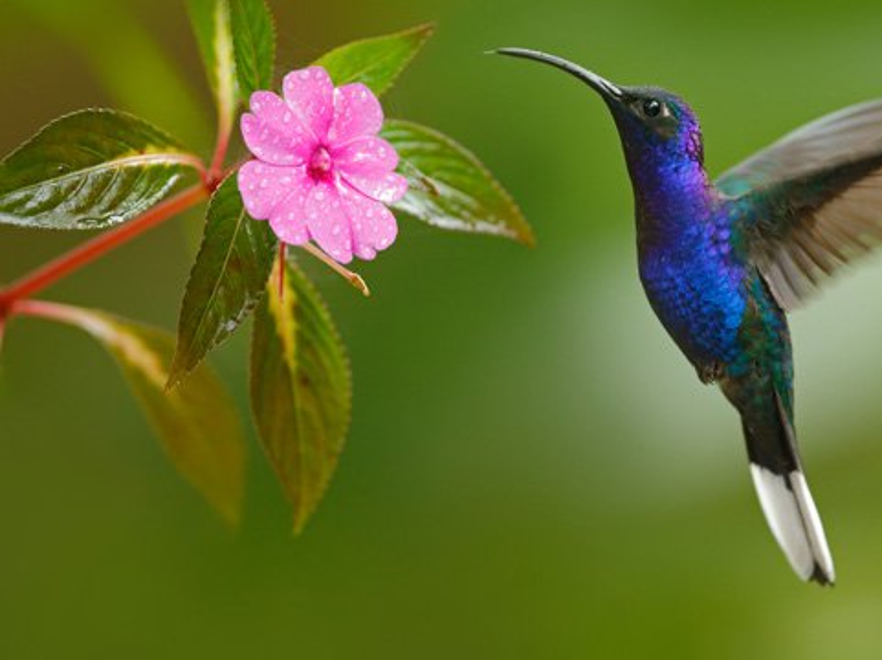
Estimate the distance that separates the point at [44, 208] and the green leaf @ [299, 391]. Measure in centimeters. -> About 8.5 centimeters apart.
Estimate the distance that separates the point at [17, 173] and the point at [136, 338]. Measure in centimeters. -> About 13.2 centimeters apart.
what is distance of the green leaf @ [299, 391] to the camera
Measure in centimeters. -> It's 45.3 centimeters away.
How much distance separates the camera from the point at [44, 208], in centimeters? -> Somewhere near 38.7 centimeters.
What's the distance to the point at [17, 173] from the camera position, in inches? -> About 15.3 inches.
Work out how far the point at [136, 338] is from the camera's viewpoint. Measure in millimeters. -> That's 516 millimeters.
